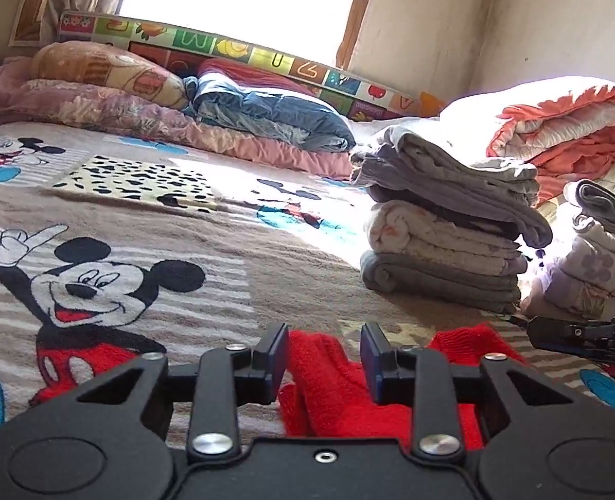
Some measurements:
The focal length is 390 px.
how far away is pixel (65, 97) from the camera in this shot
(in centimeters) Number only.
91.1

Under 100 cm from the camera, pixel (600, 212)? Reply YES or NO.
YES

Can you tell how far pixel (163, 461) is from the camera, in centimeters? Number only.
5.3

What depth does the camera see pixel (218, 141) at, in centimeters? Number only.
108.1

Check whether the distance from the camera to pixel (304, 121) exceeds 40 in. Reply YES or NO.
YES

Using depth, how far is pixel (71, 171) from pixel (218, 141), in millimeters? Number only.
568

